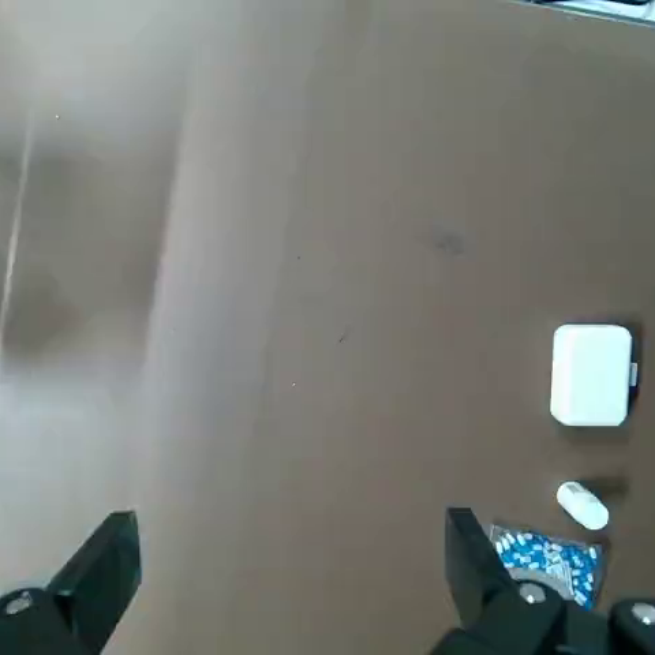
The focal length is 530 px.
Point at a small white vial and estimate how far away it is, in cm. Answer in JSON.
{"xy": [581, 505], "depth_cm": 56.0}
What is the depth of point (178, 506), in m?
0.604
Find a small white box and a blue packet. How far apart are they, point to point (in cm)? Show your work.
Small white box: at (594, 374), depth ≈ 55.2 cm
Blue packet: at (547, 562), depth ≈ 60.1 cm
Gap across the image ≈ 22.2 cm
Depth gap = 60.1 - 55.2 = 4.9 cm
Distance = √(gap across the image² + depth gap²) = √(22.2² + 4.9²) = 22.7 cm
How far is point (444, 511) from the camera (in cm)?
60.4
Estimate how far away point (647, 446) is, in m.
0.596
